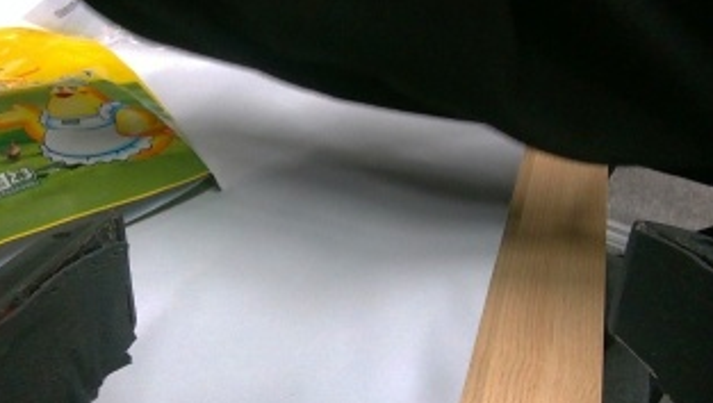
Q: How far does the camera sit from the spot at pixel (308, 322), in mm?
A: 173 mm
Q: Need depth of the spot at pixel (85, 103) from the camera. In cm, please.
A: 22.6 cm
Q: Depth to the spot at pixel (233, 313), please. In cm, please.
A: 17.1 cm
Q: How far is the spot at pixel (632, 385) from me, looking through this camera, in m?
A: 0.200 m
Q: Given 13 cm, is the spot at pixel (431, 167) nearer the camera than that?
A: no
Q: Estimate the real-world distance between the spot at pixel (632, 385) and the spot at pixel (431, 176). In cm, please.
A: 12.4 cm
